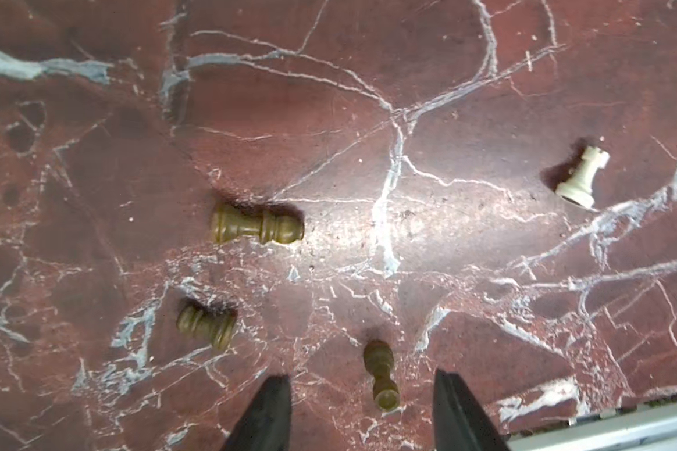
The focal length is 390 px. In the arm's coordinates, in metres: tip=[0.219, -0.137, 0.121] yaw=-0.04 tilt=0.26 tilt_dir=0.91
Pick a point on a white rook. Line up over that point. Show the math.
White rook: at (583, 174)
Where the gripper would land: (329, 219)
Gap right in the picture ≈ 0.128 m
Gap up in the picture ≈ 0.020 m
Picture right, in the arm's axes = (cos(yaw), sin(yaw)) = (cos(-0.04), sin(-0.04)) = (0.999, -0.040)
Picture up, in the arm's axes = (-sin(yaw), cos(yaw)) = (0.040, 0.999)
Move = gap right × picture right + gap up × picture up = 0.128 × (0.999, -0.040) + 0.020 × (0.040, 0.999) = (0.129, 0.015) m
Target = tip + move = (0.219, -0.137) + (0.129, 0.015) = (0.348, -0.122) m
Distance to move = √(0.129² + 0.015²) = 0.130 m
Lined up before moving (within 0.02 m)? 0.130 ≥ 0.02, so no
